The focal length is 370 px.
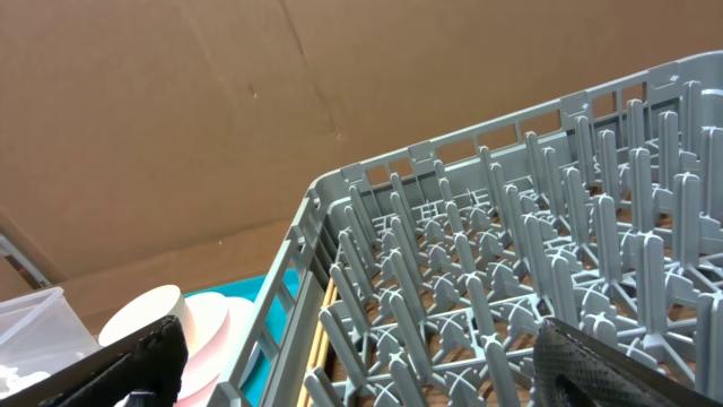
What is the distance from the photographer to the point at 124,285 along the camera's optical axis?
0.69 m

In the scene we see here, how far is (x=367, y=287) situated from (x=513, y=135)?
12.01 inches

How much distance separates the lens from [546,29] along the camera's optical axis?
48.7 cm

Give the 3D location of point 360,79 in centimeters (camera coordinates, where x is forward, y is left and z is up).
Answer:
(55.0, -0.4, 18.3)

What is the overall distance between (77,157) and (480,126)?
0.73 meters

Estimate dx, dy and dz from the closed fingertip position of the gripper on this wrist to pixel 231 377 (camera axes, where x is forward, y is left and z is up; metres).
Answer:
(0.128, 0.078, -0.072)

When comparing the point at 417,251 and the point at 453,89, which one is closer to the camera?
the point at 417,251

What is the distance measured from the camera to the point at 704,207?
12.45 inches

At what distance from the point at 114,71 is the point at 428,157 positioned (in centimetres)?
53.2

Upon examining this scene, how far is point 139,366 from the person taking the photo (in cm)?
7.6

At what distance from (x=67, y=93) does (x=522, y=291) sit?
769 mm

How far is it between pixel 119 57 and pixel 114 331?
46.0 centimetres

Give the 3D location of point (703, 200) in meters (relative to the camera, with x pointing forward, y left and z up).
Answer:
(0.316, -0.300, 0.001)

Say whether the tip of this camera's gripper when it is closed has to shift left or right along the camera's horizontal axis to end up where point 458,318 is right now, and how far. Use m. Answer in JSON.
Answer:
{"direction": "right", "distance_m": 0.083}

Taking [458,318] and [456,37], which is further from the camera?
[456,37]

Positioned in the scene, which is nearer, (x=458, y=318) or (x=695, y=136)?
(x=458, y=318)

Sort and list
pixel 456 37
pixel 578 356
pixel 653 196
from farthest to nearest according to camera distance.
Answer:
pixel 456 37 > pixel 653 196 > pixel 578 356

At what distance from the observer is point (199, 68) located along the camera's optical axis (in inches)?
22.60

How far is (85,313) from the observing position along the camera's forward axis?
64.5cm

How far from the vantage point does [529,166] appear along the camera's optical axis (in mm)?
453

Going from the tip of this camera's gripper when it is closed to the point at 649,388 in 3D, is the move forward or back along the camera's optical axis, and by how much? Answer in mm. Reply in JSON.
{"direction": "back", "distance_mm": 35}

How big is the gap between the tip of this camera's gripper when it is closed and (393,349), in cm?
22.4

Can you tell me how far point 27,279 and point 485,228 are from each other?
1090 mm

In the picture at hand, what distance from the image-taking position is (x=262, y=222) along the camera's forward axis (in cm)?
69.7

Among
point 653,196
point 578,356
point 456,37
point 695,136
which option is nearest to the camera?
point 578,356

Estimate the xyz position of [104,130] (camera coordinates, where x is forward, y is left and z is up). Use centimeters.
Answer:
(65.6, 45.8, 12.9)

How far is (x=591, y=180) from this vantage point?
412 mm
